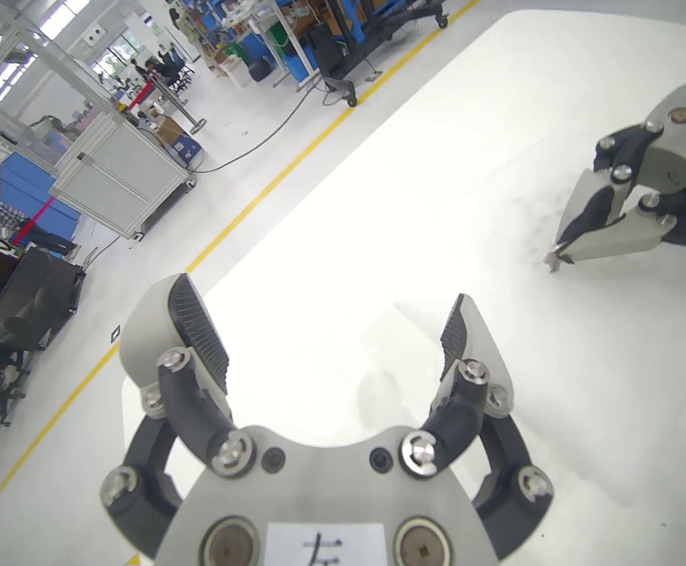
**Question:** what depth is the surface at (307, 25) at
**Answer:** about 231.4 centimetres

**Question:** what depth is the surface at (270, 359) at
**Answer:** about 32.2 centimetres

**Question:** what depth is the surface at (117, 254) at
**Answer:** about 293.8 centimetres

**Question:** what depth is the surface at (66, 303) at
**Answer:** about 282.1 centimetres

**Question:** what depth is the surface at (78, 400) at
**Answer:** about 189.1 centimetres

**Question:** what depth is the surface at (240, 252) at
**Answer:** about 174.0 centimetres

